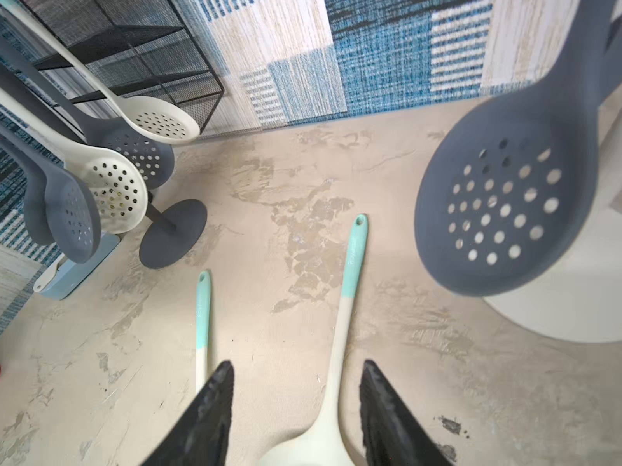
Operator: Is the gripper more to the left than the teal handle at (359, 230) is?
Robot: yes
Operator: Please tell me the depth of the teal handle at (359, 230) as seen from the camera.
Robot: Looking through the camera, the teal handle at (359, 230) is about 0.324 m away.
